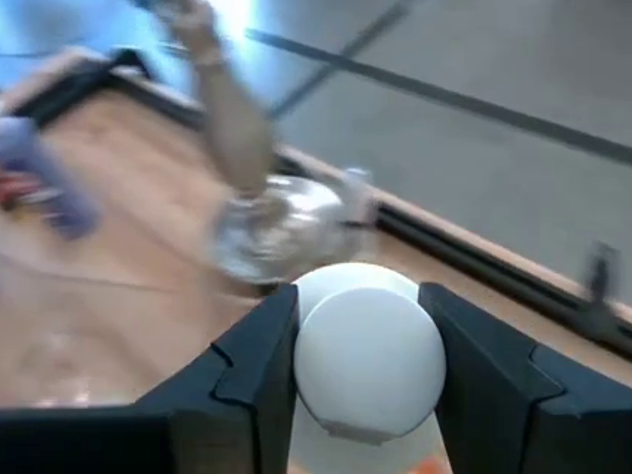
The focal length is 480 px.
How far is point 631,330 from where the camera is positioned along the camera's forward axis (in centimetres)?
34.9

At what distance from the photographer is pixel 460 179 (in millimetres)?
1618

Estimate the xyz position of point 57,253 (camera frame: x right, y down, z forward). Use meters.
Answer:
(-0.287, 0.018, 0.539)

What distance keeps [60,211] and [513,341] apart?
0.526 meters

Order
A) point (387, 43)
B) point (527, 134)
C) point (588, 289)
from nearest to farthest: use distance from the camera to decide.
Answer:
point (588, 289) → point (527, 134) → point (387, 43)

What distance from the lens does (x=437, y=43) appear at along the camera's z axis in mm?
2079

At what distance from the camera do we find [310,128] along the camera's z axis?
190.7cm

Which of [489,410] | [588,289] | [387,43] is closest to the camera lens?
[489,410]

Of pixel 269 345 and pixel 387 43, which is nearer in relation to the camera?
pixel 269 345

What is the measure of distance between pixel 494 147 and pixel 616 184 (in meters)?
0.395

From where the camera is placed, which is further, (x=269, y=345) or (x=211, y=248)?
(x=211, y=248)

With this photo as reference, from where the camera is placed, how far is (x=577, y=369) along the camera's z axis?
0.224 ft

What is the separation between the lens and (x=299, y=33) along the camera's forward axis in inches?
91.52

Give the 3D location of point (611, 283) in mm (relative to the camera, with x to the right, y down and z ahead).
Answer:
(222, 34, 359)

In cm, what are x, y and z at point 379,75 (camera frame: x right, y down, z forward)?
(27.0, -68.4, 202.2)

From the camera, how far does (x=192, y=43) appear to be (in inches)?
11.34

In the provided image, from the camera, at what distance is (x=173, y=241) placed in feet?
1.696

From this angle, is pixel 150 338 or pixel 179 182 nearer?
pixel 150 338

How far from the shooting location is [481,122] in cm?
175.4

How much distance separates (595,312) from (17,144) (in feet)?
1.681

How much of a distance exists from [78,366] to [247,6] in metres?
2.506

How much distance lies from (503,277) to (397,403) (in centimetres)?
34.5

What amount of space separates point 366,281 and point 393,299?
0.017 m
